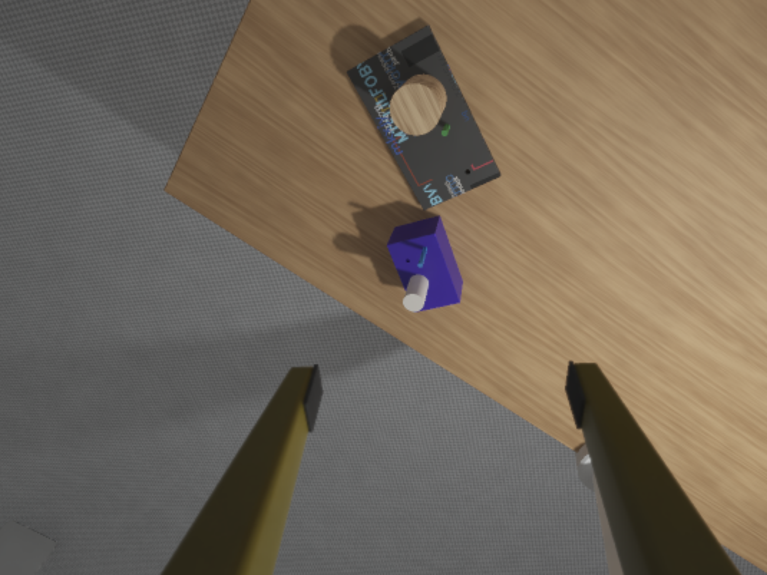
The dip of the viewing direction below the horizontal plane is 56°.
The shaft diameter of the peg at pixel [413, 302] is 0.8 in.
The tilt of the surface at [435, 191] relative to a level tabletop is 0°.
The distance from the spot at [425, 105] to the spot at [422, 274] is 6.9 in.
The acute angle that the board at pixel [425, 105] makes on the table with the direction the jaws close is 64°.
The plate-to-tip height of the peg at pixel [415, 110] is 2.0 in.
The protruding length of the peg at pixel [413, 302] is 1.5 in.
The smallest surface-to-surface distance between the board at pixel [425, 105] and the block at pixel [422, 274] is 0.5 in.
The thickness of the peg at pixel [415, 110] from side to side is 1.7 in.
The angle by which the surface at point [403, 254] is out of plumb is 89°.
